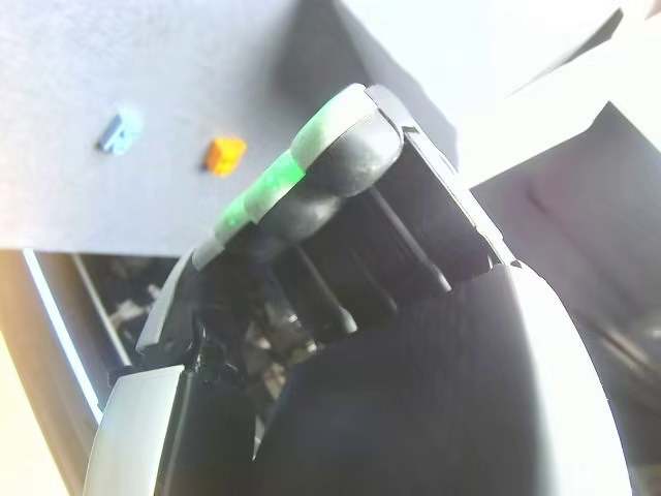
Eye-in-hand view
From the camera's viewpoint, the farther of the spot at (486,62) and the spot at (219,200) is the spot at (219,200).
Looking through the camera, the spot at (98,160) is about 28.3 centimeters away.
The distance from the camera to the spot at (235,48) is 26.9 centimeters.
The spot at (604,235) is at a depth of 80.5 centimeters.
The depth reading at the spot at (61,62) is 20.8 centimeters.
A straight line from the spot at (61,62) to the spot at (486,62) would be 26.5 centimeters long.
